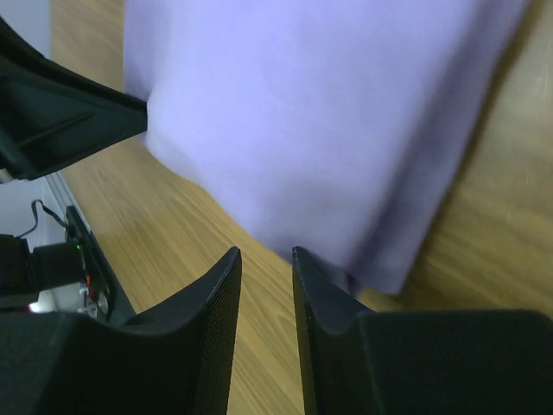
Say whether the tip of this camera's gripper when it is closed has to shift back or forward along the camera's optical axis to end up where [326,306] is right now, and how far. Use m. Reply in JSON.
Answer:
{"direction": "back", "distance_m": 0.067}

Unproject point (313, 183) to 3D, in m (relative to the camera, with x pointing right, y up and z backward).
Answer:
(0.014, 0.011, -0.142)

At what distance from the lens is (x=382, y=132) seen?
0.399 feet

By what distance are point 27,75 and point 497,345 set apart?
253 mm

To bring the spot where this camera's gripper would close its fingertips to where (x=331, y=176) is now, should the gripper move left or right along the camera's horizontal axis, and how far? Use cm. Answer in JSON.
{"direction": "right", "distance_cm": 2.7}

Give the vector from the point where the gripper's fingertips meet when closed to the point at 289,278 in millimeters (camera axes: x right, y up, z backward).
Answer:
(12, -20, -47)

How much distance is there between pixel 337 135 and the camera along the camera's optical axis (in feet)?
0.43

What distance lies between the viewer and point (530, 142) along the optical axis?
107 millimetres

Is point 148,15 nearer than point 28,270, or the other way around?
point 148,15

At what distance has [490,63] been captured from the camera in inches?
4.24

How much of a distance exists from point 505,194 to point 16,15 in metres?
0.68

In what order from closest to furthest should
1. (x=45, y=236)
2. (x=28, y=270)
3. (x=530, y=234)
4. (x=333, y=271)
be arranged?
(x=530, y=234) < (x=333, y=271) < (x=28, y=270) < (x=45, y=236)

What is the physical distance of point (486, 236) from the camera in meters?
0.12

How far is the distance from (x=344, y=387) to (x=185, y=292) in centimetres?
6.1

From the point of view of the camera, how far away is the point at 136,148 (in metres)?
0.33

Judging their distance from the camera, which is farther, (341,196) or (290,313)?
(290,313)

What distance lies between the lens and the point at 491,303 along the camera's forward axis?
12.1 centimetres

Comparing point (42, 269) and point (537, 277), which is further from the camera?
point (42, 269)

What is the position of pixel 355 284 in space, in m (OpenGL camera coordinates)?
(0.034, -0.033, -0.148)

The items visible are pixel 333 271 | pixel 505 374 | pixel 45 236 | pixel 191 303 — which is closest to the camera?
pixel 505 374

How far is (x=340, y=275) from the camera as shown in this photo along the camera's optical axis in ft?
0.48

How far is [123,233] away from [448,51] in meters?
0.37

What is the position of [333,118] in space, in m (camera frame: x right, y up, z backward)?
(0.021, 0.036, -0.133)

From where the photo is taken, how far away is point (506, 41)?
0.349ft

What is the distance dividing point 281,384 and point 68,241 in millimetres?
417

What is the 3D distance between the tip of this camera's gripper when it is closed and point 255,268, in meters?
0.07

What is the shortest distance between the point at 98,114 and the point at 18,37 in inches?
3.06
